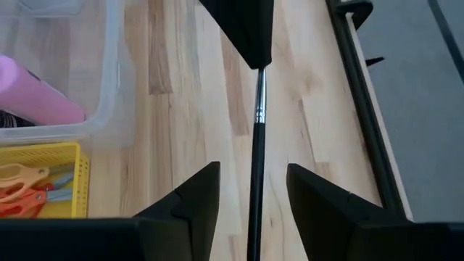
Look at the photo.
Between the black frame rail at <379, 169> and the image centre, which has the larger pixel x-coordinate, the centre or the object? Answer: the object
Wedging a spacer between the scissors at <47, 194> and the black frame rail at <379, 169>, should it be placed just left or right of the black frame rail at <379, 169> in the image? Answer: left
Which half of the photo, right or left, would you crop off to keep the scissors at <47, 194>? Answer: right
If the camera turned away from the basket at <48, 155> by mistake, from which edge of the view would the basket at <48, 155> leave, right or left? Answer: left
